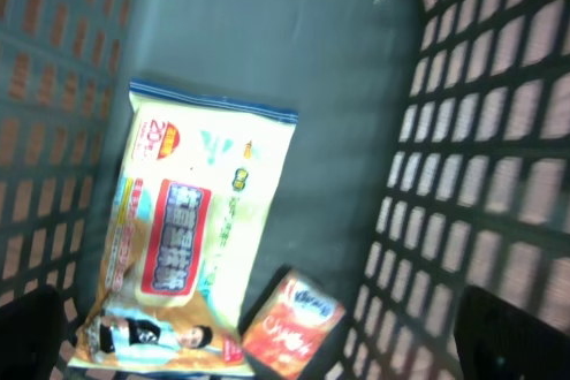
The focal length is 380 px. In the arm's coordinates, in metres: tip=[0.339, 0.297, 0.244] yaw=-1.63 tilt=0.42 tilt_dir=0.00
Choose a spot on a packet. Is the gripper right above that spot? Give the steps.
Packet: at (207, 143)
Going straight down, the gripper lands at: (258, 204)
Gap right in the picture ≈ -0.041 m
Gap up in the picture ≈ 0.049 m
Picture right, in the arm's axes = (cos(yaw), sin(yaw)) = (cos(-1.63), sin(-1.63)) = (-0.059, -0.998)
Picture up, in the arm's axes = (-sin(yaw), cos(yaw)) = (0.998, -0.059)
Move = gap right × picture right + gap up × picture up = -0.041 × (-0.059, -0.998) + 0.049 × (0.998, -0.059) = (0.051, 0.038) m
Target = tip + move = (0.339, 0.297) + (0.051, 0.038) = (0.390, 0.335) m
Length of the move = √(0.051² + 0.038²) = 0.064 m
Lined up (within 0.02 m)? 0.064 ≥ 0.02, so no
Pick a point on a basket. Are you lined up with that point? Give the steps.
Basket: at (448, 190)
Going straight down, the gripper lands at: (258, 204)
Gap right in the picture ≈ 0.113 m
Gap up in the picture ≈ 0.020 m
Picture right, in the arm's axes = (cos(yaw), sin(yaw)) = (cos(-1.63), sin(-1.63)) = (-0.059, -0.998)
Picture up, in the arm's axes = (-sin(yaw), cos(yaw)) = (0.998, -0.059)
Move = gap right × picture right + gap up × picture up = 0.113 × (-0.059, -0.998) + 0.020 × (0.998, -0.059) = (0.013, -0.114) m
Target = tip + move = (0.339, 0.297) + (0.013, -0.114) = (0.352, 0.183) m
Length of the move = √(0.013² + (-0.114)²) = 0.115 m
Lined up (within 0.02 m)? 0.115 ≥ 0.02, so no
